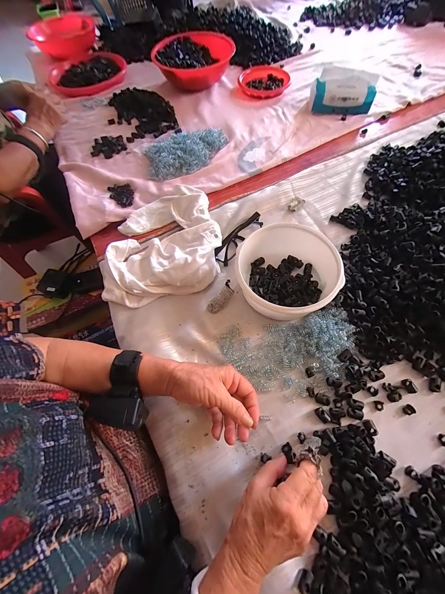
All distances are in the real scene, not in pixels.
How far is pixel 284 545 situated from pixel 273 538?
0.56 inches

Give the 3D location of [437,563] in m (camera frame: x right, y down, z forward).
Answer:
(0.239, 0.296, 0.251)

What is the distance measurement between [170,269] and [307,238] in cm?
24.8

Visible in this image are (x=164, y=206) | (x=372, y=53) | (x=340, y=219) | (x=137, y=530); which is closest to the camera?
(x=137, y=530)

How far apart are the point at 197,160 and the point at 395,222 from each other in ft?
1.578

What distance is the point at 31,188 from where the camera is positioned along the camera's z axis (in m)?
0.589

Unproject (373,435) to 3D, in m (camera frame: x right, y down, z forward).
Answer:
(0.205, 0.188, 0.307)

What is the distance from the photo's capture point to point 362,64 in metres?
0.787

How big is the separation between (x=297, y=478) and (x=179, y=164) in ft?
2.223

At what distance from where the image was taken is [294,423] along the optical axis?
322 millimetres

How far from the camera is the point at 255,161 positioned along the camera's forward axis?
0.586 m

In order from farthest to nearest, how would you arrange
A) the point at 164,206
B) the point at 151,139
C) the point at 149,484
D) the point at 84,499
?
the point at 151,139, the point at 164,206, the point at 149,484, the point at 84,499

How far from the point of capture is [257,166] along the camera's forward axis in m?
0.582

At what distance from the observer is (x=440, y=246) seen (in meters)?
0.369

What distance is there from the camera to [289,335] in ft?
1.223

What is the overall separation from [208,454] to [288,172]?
2.007ft

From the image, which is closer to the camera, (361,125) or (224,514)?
(224,514)

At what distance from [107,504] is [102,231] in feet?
1.615

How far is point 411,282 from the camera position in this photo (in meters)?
0.361

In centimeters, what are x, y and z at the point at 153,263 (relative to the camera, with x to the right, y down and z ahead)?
(-12.8, -6.2, 42.0)

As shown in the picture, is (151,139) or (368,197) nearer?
(368,197)

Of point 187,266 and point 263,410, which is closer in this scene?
point 263,410

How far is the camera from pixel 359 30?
2.975ft
